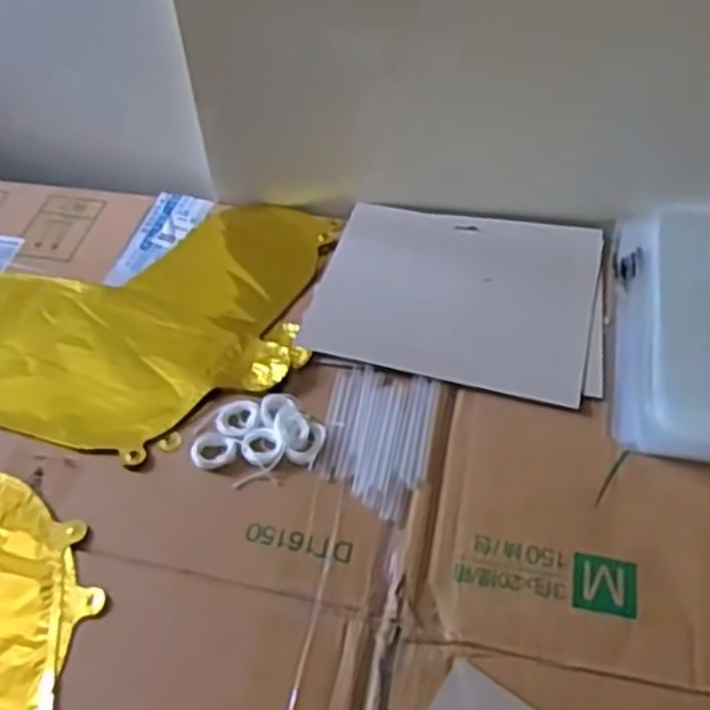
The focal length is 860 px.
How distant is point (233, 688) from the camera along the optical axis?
460 mm

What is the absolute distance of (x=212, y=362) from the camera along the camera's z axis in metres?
0.597

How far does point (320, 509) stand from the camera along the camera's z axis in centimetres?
52.6

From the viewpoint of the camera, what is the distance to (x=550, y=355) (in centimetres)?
59.7

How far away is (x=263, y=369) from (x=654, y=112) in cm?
36.4

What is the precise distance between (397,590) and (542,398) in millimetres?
164

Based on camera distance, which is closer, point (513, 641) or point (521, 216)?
point (513, 641)

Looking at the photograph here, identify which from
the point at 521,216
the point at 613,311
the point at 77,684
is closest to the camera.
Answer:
the point at 77,684

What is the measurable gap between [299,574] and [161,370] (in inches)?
7.06

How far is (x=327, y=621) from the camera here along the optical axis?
48.0 cm

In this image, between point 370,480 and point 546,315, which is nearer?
point 370,480

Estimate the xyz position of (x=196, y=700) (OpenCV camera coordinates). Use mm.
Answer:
(-85, 183, 458)

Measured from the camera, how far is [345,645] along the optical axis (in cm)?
47.3

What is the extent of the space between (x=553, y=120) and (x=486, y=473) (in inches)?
12.31

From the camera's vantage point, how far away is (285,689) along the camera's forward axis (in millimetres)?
459

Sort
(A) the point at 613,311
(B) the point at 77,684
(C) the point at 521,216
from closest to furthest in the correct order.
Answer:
(B) the point at 77,684 → (A) the point at 613,311 → (C) the point at 521,216

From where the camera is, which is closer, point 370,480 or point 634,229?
point 370,480

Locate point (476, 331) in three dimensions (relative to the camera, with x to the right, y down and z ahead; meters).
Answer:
(0.084, -0.018, 0.614)

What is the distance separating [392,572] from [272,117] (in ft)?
1.244

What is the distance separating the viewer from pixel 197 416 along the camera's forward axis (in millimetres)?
571

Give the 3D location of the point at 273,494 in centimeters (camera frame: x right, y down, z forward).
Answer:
(-5.1, 8.6, 53.2)

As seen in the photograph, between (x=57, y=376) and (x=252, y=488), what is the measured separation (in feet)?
0.576

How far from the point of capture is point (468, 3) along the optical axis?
25.14 inches
